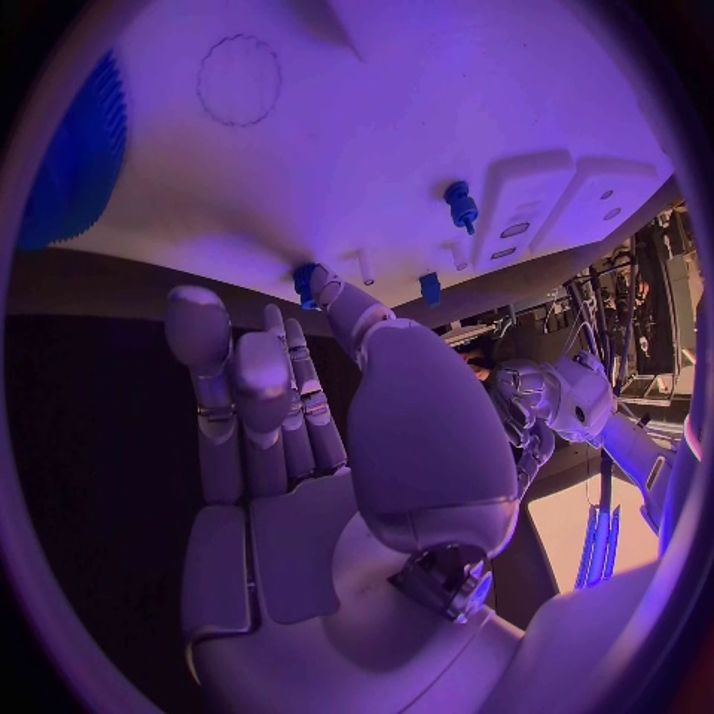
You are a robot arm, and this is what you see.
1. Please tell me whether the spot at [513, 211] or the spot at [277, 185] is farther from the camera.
The spot at [513, 211]
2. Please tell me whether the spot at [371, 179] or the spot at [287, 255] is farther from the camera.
The spot at [287, 255]
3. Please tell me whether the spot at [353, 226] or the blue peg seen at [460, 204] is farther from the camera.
The spot at [353, 226]
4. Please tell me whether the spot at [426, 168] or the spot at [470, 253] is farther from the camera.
The spot at [470, 253]
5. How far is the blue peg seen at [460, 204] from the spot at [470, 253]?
92 mm
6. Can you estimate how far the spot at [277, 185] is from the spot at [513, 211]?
133 mm
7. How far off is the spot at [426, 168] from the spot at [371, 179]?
25 mm
